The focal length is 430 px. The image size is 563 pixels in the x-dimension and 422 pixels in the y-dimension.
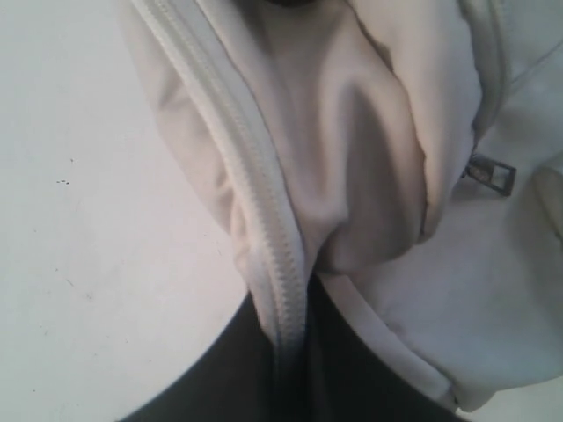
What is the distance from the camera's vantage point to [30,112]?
0.302 metres

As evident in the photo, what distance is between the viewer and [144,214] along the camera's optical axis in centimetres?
29.0

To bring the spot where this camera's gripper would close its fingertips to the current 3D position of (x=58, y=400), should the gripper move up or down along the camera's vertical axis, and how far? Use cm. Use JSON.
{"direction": "down", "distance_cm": 9.9}

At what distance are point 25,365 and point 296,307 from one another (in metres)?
0.261

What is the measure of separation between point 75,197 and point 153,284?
79 mm

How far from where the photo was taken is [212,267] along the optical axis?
28.2 centimetres

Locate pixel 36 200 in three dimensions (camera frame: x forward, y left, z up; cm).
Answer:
(29.2, 16.2, -0.6)

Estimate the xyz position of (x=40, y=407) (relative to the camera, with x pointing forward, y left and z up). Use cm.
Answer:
(27.3, 15.0, -13.5)

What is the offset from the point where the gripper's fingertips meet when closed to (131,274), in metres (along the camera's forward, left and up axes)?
(0.163, 0.098, -0.022)

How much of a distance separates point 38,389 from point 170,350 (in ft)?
0.284

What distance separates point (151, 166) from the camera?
295 mm

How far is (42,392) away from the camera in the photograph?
0.274 m

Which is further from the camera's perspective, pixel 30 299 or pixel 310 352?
pixel 30 299

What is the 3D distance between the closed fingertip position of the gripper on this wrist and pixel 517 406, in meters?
0.206

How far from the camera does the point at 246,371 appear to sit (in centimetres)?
7.2

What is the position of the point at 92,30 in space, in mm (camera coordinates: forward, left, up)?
(314, 134, 116)

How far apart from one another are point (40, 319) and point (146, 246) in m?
0.080

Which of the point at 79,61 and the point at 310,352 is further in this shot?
the point at 79,61

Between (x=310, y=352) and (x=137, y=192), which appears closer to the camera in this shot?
(x=310, y=352)

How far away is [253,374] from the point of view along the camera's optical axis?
0.235 ft

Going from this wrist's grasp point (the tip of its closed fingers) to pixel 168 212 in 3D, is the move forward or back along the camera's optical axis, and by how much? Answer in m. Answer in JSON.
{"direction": "forward", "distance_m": 0.170}

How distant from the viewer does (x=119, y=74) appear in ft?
1.012

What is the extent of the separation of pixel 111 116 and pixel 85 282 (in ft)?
0.371

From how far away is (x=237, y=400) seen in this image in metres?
0.064
